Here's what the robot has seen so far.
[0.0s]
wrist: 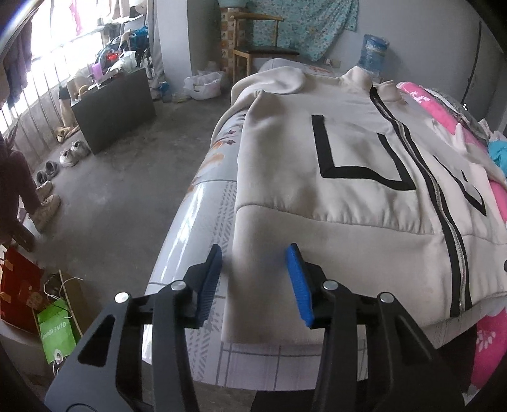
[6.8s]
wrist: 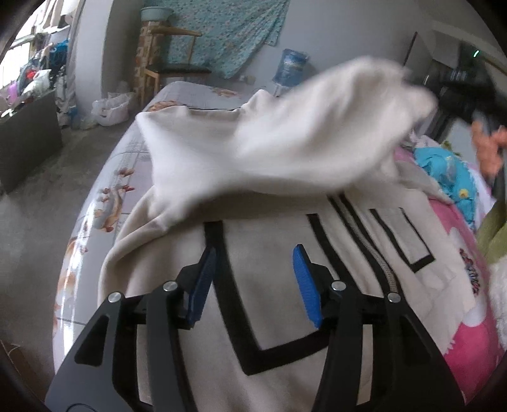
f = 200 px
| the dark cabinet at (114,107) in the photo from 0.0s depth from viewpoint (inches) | 36 |
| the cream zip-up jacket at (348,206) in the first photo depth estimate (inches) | 5 |
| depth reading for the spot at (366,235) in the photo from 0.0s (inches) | 5 |
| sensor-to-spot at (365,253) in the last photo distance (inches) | 7 |
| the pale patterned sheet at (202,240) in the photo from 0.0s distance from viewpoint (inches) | 5 |
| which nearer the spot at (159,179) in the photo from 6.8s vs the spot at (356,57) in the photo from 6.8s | spot at (159,179) in the photo from 6.8s |
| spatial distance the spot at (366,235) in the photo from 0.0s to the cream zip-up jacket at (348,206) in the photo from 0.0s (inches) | 1 |
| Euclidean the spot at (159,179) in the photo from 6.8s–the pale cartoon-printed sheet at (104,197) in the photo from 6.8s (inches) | 3 |
